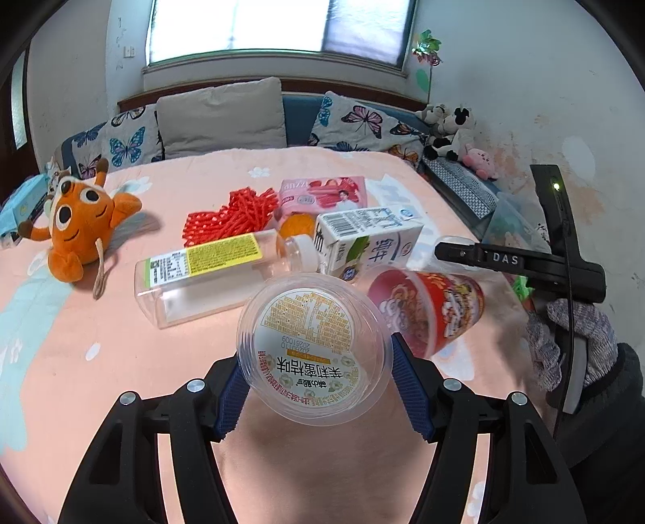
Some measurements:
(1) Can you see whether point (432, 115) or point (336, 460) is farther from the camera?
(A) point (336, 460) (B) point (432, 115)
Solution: B
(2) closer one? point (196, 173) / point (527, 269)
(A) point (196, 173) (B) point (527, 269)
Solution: B
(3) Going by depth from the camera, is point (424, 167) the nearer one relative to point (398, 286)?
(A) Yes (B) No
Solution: B
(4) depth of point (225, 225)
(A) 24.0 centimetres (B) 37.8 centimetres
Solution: A
